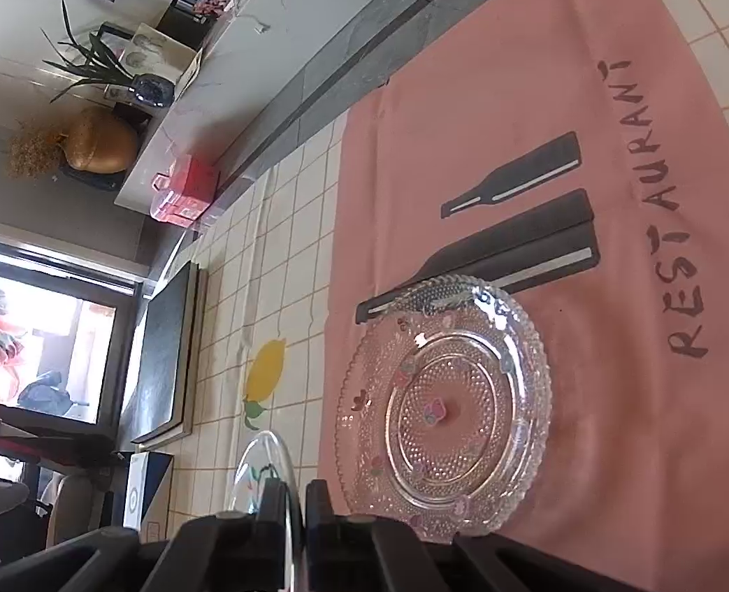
**Relative to the camera, is the pink placemat at (x=675, y=459) farther off than the spot at pixel (x=453, y=352)? Answer in JSON.**
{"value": false}

**Quick one: depth of the spot at pixel (x=402, y=551), in centimeters? Answer in JSON.**
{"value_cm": 8.0}

**Find the depth of the spot at pixel (x=292, y=102). [centimeters] Answer in JSON.**
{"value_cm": 163.3}

**Estimate depth: the spot at pixel (x=712, y=576). [centimeters] Answer in JSON.**
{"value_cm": 13.4}

**Report the point-to-point distance between the spot at pixel (x=45, y=316) and the pink placemat at (x=675, y=459). [centimeters] Answer in JSON.**
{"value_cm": 302.3}

**Estimate how far from the lens the spot at pixel (x=45, y=316) is. [centimeters] Answer in JSON.**
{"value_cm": 253.1}

**depth of the spot at pixel (x=333, y=168)
[centimeters] Answer in JSON.**
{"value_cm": 43.2}

